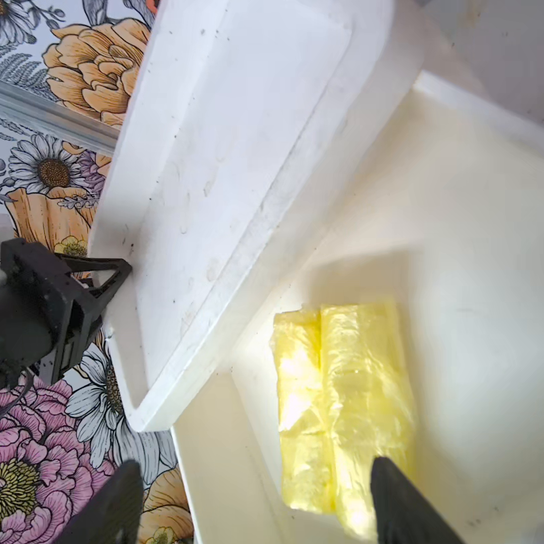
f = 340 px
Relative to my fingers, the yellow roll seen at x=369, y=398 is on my right.
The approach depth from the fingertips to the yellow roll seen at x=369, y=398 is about 5.6 centimeters.
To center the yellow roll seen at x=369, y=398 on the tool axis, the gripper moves 5.2 centimeters right and 3.0 centimeters down.
